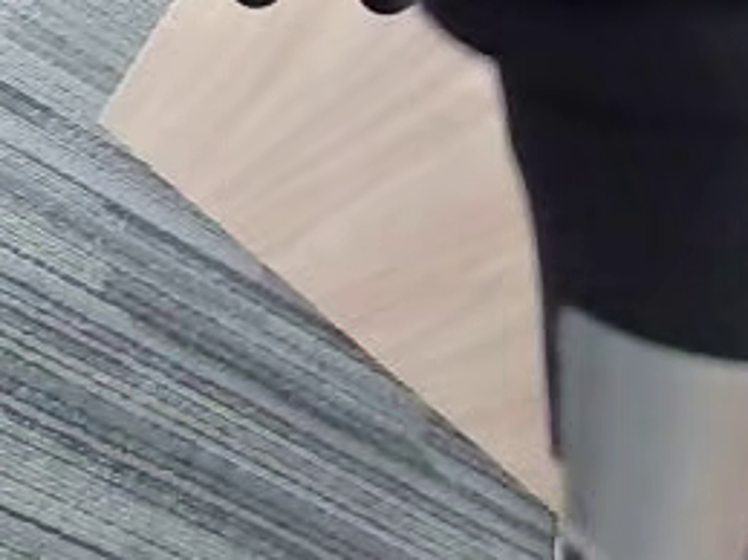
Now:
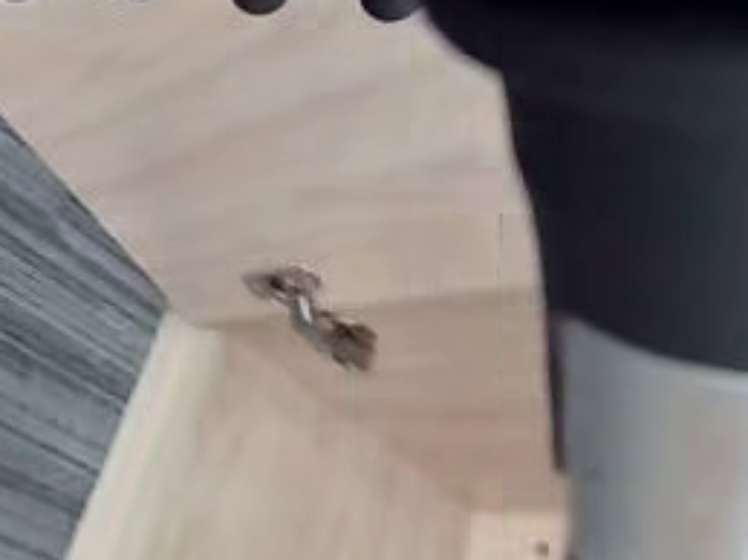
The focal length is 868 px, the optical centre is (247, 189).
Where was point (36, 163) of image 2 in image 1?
[393, 389]
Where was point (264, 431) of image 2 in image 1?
out of view
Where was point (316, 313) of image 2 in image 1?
out of view
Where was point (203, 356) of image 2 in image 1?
out of view
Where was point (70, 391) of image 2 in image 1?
out of view
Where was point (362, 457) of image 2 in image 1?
out of view
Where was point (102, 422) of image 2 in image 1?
out of view
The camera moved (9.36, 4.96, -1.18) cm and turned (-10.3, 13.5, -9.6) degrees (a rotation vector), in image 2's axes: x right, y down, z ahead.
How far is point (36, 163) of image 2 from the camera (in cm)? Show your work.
Match in image 1: (393, 389)
Lens distortion: small
Without the rotation = (393, 389) rotated by (10.3, -13.5, 9.6) degrees = (165, 232)
Parallax in x = 165 − 36 = 129 px
Pixels from centre = 165 − 247 = -82 px
Depth = (focal length × move right − pixels from centre × move ahead) / parallax = (868 × 9.36 − (-82) × (-1.18)) / 129 = (8124.48 − 96.76) / 129 = 8027.72 / 129 = 62.2 cm
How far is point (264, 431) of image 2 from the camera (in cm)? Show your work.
Match in image 1: out of view, so can't triangulate
Estimated depth ≈ 62.9 cm
